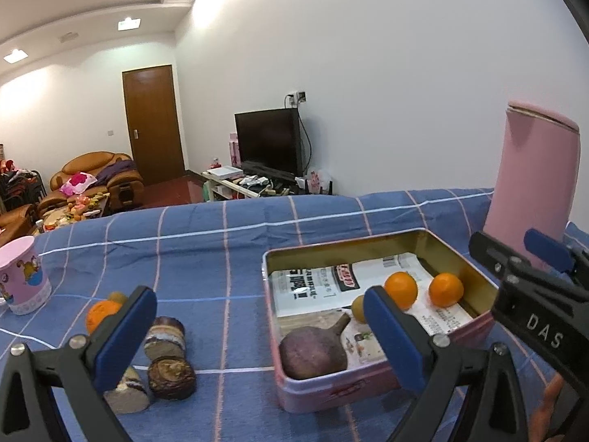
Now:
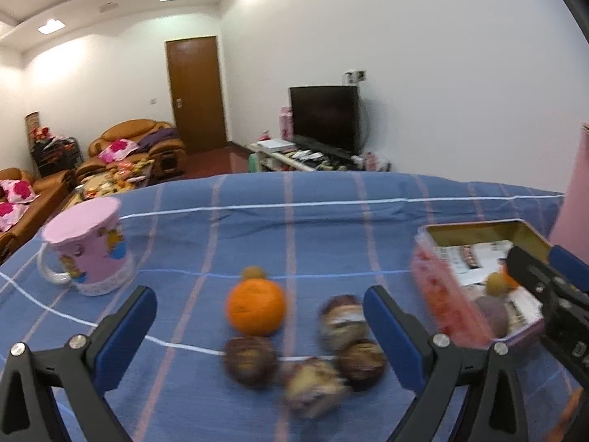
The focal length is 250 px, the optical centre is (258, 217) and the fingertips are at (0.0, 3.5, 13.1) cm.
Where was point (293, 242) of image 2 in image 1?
[158, 271]
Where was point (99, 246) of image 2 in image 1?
[19, 274]
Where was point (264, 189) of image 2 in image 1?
[143, 225]
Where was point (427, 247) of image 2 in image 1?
[264, 273]
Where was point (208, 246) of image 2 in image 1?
[101, 275]
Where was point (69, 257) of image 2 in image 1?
[0, 283]
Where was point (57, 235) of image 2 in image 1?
out of view
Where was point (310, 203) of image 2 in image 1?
[177, 235]
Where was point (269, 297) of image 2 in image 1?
[105, 314]
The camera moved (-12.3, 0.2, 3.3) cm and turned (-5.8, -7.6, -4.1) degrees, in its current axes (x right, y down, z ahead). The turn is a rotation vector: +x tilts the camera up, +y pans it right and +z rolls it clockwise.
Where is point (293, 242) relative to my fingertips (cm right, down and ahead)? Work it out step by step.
In image 1: (158, 271)
Lens distortion: too large to triangulate
Depth by eye ≈ 27.1 cm
Right of the camera = (x - centre x) * depth / focal length = (293 - 258) * 27.1 / 250 = 3.8 cm
Down from the camera = (y - centre y) * depth / focal length = (242 - 217) * 27.1 / 250 = 2.7 cm
Offset = (right, down, depth) - fingertips = (3.8, 2.7, 27.1) - (0.0, 3.5, 13.1) = (3.8, -0.8, 14.0) cm
Between the fingers? no
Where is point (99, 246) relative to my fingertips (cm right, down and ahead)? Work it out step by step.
In image 1: (19, 274)
Lens distortion: too large to triangulate
Depth by eye ≈ 21.3 cm
Right of the camera ≈ -16.0 cm
Down from the camera ≈ 2.9 cm
Offset = (right, down, depth) - fingertips = (-16.0, 2.9, 21.3) - (0.0, 3.5, 13.1) = (-16.0, -0.6, 8.2) cm
Between the fingers? no
